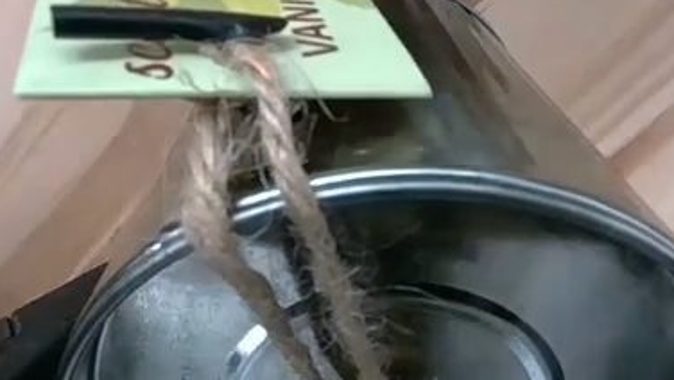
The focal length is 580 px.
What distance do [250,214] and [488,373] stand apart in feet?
0.15

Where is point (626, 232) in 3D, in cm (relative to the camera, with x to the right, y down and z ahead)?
(3.0, 0.4, 6.2)

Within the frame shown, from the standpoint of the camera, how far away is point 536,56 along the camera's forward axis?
236 mm

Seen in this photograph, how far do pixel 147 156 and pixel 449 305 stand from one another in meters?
0.19

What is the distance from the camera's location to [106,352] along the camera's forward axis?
0.253 ft

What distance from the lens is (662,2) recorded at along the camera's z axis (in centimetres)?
23.1

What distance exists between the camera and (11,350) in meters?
0.06

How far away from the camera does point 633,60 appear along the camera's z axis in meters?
0.24

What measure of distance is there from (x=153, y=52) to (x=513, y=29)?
196mm

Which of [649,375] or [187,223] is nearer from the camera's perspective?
[187,223]

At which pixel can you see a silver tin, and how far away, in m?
(454, 296), 0.077 m

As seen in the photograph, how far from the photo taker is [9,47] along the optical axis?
21.7 centimetres

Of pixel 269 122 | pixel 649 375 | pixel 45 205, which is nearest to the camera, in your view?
pixel 269 122

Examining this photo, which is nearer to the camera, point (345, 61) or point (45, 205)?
point (345, 61)

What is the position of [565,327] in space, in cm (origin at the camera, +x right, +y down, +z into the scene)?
(3.1, 1.8, 8.0)

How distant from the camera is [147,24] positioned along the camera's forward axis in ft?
0.20

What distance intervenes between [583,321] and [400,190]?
36 millimetres

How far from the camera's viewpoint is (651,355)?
0.08m
